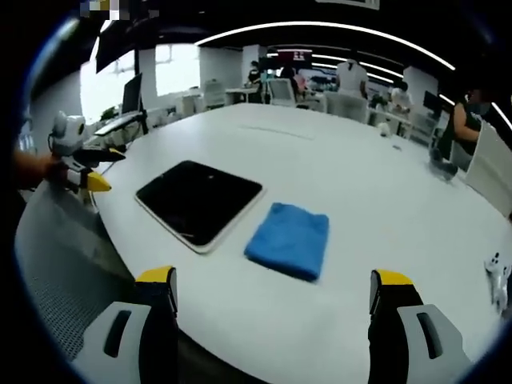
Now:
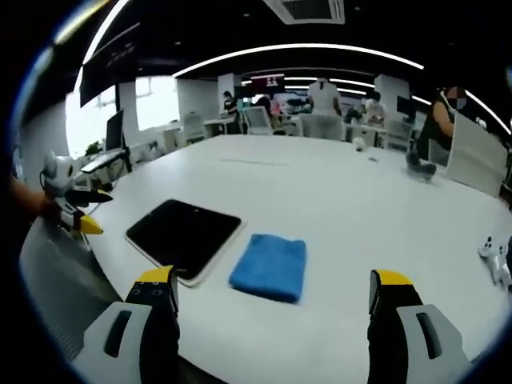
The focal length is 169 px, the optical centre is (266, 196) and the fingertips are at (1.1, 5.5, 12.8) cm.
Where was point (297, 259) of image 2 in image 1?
[318, 234]
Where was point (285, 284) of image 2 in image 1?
[304, 260]
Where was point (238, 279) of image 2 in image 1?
[254, 250]
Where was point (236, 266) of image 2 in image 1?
[253, 235]
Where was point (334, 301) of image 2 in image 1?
[350, 284]
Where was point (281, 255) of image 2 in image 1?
[302, 228]
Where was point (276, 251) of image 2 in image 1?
[297, 223]
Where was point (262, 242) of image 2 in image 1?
[283, 212]
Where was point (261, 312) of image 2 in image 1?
[275, 288]
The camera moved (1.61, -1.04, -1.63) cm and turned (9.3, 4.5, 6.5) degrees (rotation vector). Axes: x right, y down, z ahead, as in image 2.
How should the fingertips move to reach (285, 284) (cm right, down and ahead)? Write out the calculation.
In image 1: (304, 260)
Lens distortion: too large to triangulate
Depth ≈ 18.0 cm
Right of the camera ≈ 2.2 cm
Down from the camera ≈ 10.4 cm
Offset = (right, down, depth) - fingertips = (2.2, 10.4, 18.0) - (1.1, 5.5, 12.8) = (1.1, 4.9, 5.2) cm
Between the fingers? no
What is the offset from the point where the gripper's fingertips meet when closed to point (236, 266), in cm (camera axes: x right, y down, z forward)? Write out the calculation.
In image 1: (253, 235)
Lens distortion: small
Corrected for the turn = (253, 235) rotated by (-9.3, -4.5, -6.5) degrees = (245, 268)
Parallax in x = 245 - 236 = 9 px, too small to triangulate
Depth ≈ 21.3 cm
Right of the camera ≈ -4.1 cm
Down from the camera ≈ 9.4 cm
Offset = (right, down, depth) - fingertips = (-4.1, 9.4, 21.3) - (1.1, 5.5, 12.8) = (-5.2, 3.9, 8.5) cm
Between the fingers? no
